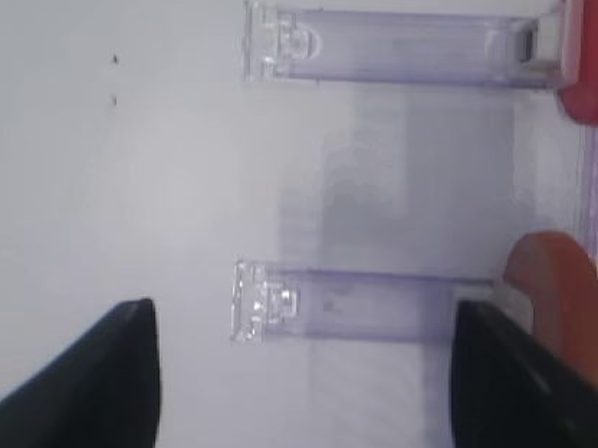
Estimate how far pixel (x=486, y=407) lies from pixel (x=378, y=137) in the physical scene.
Approx. 0.249 m.
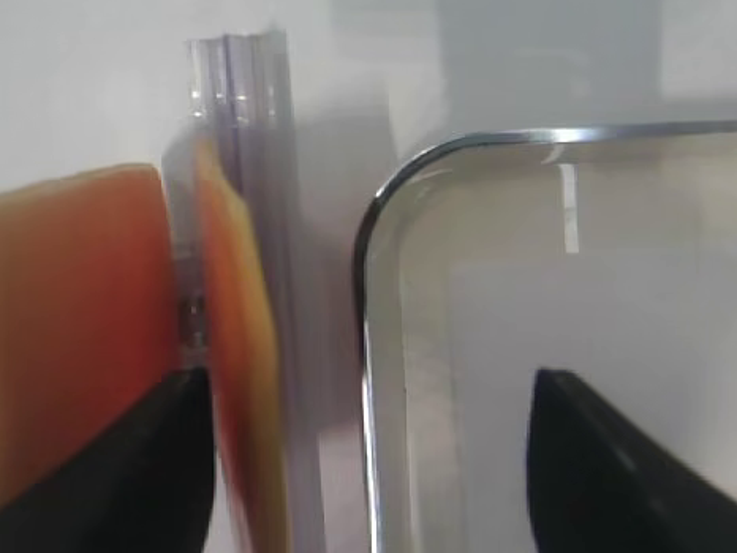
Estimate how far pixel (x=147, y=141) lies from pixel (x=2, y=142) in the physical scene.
Approx. 0.035 m.
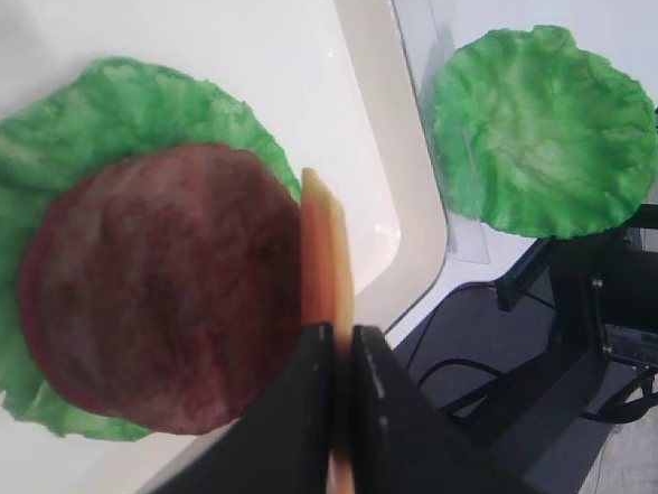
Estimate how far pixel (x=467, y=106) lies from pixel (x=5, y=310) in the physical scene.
Approx. 0.232 m.
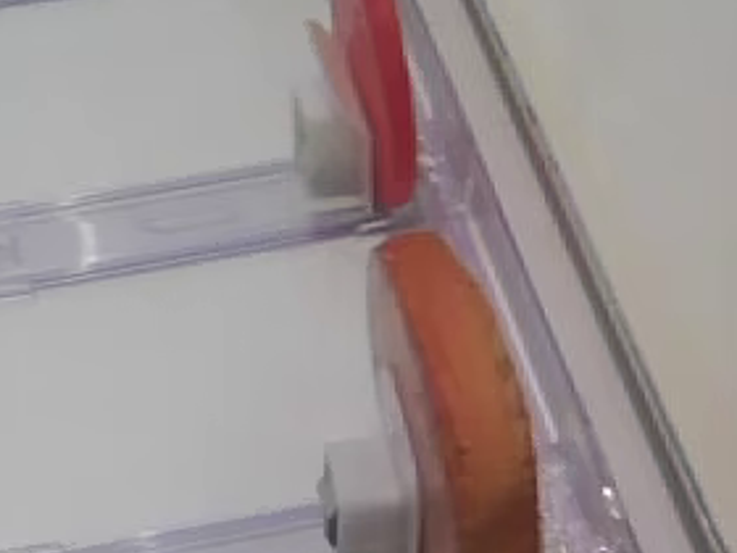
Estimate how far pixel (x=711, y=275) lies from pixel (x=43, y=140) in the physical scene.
Approx. 0.222 m.
